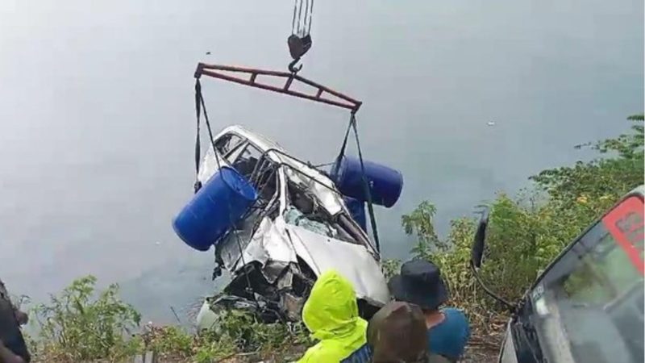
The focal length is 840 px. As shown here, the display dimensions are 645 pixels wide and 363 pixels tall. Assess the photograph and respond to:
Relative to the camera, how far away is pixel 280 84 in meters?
8.76

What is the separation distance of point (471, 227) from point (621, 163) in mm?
1848

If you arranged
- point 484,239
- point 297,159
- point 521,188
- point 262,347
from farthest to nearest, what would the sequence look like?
1. point 521,188
2. point 297,159
3. point 262,347
4. point 484,239

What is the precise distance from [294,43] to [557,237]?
241 cm

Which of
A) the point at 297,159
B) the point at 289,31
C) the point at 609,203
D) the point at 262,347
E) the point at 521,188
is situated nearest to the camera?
the point at 262,347

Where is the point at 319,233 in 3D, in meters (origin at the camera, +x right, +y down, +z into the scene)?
(-0.02, 0.40, 6.54)

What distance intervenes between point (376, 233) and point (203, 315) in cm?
154

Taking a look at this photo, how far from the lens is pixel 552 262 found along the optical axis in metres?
2.89

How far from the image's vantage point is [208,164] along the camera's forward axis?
341 inches

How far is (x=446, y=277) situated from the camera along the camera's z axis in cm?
580

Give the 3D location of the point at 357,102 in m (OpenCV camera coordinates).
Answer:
(0.27, -0.62, 6.60)

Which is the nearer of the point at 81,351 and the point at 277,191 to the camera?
the point at 81,351

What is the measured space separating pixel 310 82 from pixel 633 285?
4176 mm

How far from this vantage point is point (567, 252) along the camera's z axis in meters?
2.82

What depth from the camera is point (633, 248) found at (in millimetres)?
2330

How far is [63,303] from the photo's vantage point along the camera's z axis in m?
5.92

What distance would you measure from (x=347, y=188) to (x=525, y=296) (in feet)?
16.8

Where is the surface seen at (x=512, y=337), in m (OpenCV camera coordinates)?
(0.63, 0.52, 2.80)

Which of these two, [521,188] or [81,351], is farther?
[521,188]

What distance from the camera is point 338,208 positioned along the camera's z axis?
23.5 feet

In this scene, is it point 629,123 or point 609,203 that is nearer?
point 609,203

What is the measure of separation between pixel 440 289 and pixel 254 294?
11.3 feet

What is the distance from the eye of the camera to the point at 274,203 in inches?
281
